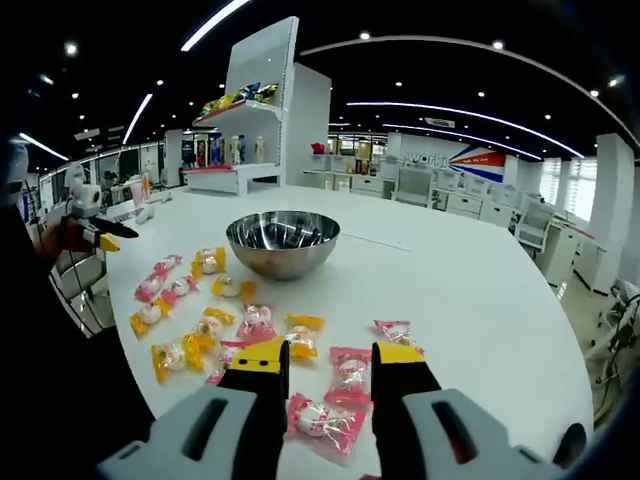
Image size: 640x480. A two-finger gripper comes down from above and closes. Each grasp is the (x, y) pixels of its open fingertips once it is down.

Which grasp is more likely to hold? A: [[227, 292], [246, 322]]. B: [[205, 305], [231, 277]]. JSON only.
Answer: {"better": "B", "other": "finger_hits_object"}

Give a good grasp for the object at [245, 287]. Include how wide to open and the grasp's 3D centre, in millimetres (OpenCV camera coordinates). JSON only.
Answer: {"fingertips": [[204, 303], [239, 279]], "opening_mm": 82, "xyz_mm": [-176, 82, 310]}

